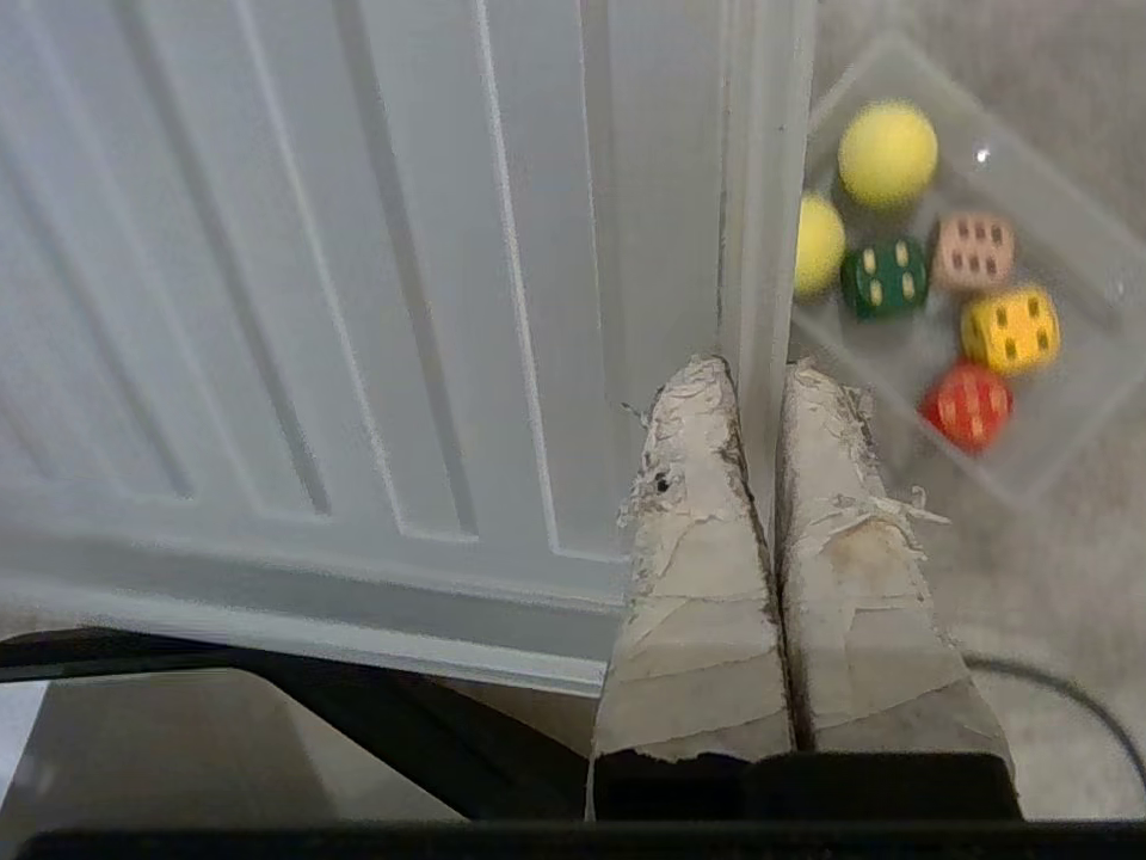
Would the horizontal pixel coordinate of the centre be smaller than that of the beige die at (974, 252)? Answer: yes
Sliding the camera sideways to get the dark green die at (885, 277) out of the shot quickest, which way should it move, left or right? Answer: left
